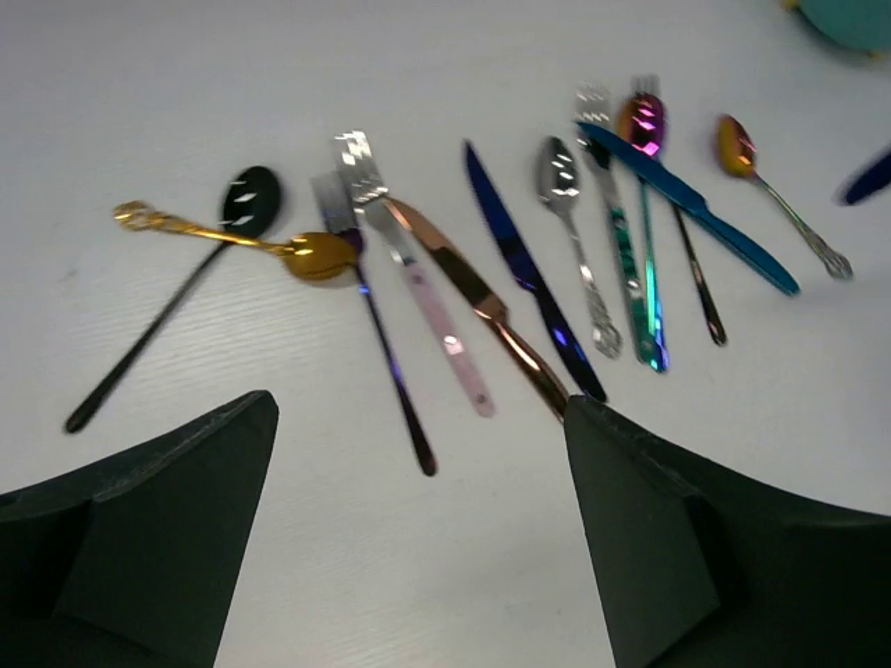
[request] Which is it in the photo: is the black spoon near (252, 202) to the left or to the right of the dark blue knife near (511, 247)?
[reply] left
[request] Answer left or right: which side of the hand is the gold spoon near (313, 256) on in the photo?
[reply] left
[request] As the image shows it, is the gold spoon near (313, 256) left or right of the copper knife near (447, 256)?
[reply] left
